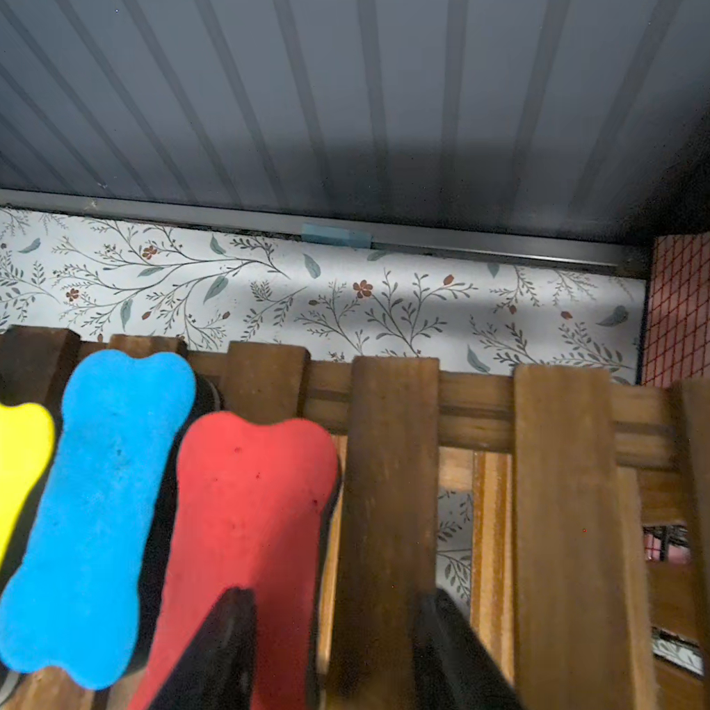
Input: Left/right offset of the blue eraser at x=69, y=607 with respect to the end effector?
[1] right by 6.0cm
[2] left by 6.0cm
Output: 2
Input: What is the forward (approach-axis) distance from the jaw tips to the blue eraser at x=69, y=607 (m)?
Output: 0.006m.
